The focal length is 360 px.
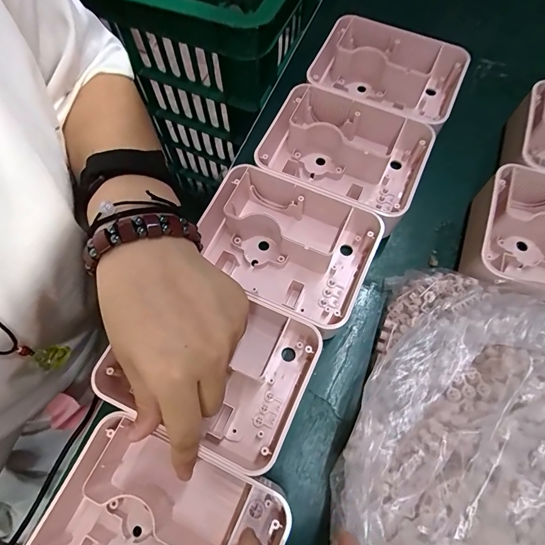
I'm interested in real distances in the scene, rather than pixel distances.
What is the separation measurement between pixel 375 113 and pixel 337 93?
3.7 centimetres

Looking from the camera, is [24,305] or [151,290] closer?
[151,290]

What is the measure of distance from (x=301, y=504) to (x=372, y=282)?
16.7 centimetres

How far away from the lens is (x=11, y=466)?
0.321m

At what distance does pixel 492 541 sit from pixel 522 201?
246 mm

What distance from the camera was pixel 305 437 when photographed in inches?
10.01

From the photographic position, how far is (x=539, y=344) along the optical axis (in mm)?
218

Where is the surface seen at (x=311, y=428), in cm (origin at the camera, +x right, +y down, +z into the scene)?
(2.7, 11.0, 25.6)

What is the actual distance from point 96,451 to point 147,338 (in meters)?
0.104

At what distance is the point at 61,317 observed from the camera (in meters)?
0.242

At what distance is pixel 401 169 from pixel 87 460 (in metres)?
0.325

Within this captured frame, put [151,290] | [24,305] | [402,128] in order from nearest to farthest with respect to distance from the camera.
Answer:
[151,290], [24,305], [402,128]

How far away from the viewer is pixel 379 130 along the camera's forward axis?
12.72 inches

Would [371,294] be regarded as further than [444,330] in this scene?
Yes

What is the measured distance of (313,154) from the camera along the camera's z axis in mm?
329

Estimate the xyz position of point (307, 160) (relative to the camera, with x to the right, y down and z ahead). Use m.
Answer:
(0.031, -0.100, 0.326)

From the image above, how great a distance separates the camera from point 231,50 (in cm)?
33.0

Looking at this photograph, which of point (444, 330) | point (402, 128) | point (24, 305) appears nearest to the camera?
point (24, 305)

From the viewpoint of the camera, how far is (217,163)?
0.522 m

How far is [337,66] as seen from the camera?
0.349m

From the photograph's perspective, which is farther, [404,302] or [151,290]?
[404,302]

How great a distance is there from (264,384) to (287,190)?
0.490 feet

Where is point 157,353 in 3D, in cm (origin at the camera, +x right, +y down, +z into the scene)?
(-5.6, 3.9, 17.5)
